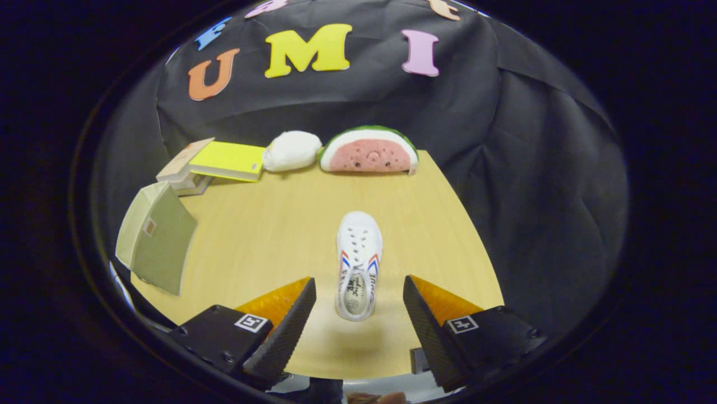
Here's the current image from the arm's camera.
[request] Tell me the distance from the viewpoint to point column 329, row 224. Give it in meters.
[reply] approx. 0.366 m
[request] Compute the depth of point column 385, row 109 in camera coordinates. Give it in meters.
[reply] approx. 0.633 m
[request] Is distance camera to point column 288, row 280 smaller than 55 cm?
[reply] yes
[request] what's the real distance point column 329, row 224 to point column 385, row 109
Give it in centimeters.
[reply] approx. 58.3 cm
